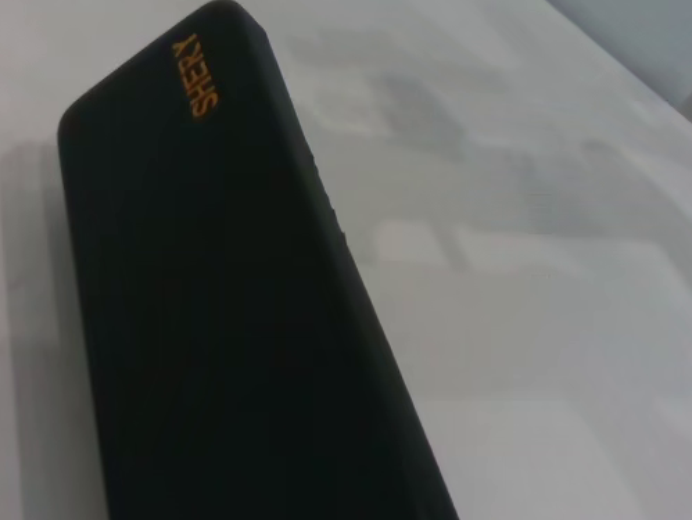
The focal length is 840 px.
Input: how far is the spot at pixel x=382, y=182 from the spot at pixel x=196, y=379 in real life
Output: Estimated: 21 cm.
Input: Guess how far the spot at pixel x=178, y=45 is from the lens.
Output: Around 23 cm.
Input: Compute the norm of the vector from the spot at pixel x=551, y=300 to the spot at pixel x=70, y=484.
Output: Estimated: 25 cm.
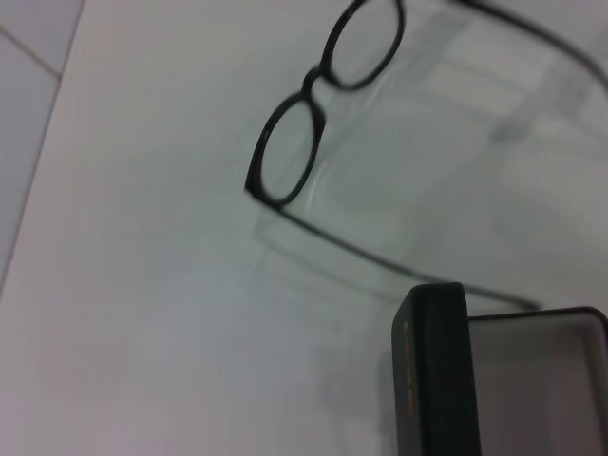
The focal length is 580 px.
Input: how far is the spot at pixel x=108, y=204 from the spot at pixel x=504, y=173 in real life
Output: Estimated: 25 cm.
Input: Guess how far the spot at pixel x=417, y=55 is from the lens.
Output: Around 35 cm.
Input: Compute the norm of the vector from the spot at pixel x=371, y=335 to the spot at pixel x=576, y=107.
Output: Estimated: 16 cm.
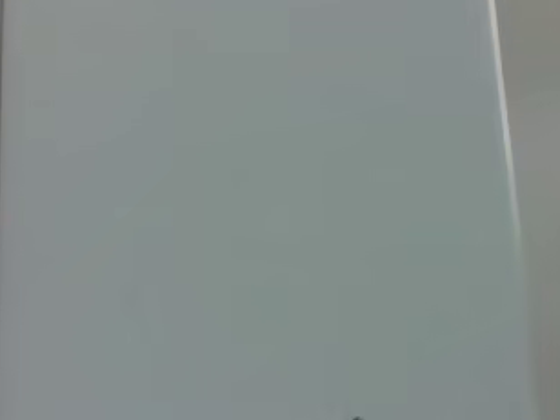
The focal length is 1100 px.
Input: how far is the spot at pixel x=91, y=157 from the spot at pixel x=313, y=182 in real life
Output: Estimated: 17 cm.
Input: Guess how far the spot at pixel x=200, y=240 is from the lens.
Output: Around 77 cm.
Input: Compute the norm of the vector from the spot at pixel x=295, y=119 to the spot at pixel x=535, y=11.
Output: Estimated: 132 cm.
